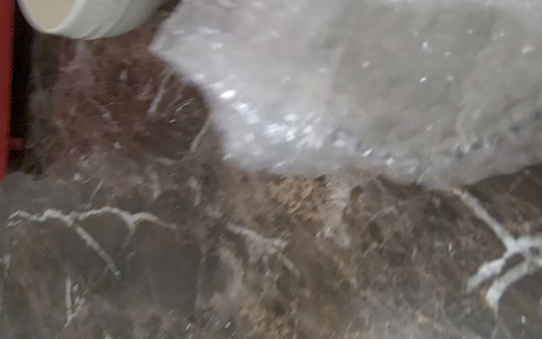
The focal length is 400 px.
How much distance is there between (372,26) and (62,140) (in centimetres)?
36.2

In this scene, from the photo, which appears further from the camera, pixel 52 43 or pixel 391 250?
pixel 52 43

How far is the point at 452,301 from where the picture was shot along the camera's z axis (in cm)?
15.6

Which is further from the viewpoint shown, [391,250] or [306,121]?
[391,250]

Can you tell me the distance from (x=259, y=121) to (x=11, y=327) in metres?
0.496

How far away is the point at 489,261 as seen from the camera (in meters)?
0.147

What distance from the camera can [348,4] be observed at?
0.118 m

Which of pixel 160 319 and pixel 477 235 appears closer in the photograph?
pixel 477 235

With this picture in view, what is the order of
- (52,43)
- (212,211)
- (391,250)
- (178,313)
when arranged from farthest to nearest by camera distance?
1. (52,43)
2. (178,313)
3. (212,211)
4. (391,250)

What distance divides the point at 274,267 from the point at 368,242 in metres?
0.063

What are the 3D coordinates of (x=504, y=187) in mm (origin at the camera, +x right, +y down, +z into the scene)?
(92, 6, 144)

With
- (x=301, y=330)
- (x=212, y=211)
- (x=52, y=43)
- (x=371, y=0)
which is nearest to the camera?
(x=371, y=0)

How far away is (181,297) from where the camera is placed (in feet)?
0.925

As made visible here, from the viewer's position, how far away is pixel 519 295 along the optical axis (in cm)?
13.9

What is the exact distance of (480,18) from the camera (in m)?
0.089

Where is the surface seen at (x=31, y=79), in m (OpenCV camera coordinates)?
(-0.232, -0.081, 0.446)

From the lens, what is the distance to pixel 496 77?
9.0cm

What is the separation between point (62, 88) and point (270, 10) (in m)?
0.334

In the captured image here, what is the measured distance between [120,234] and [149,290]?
5.3cm

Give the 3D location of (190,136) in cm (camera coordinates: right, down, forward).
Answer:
(-5.1, -1.9, 27.7)

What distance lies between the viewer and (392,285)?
17.6 cm

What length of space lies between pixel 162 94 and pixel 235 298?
143mm

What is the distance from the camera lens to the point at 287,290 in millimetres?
218
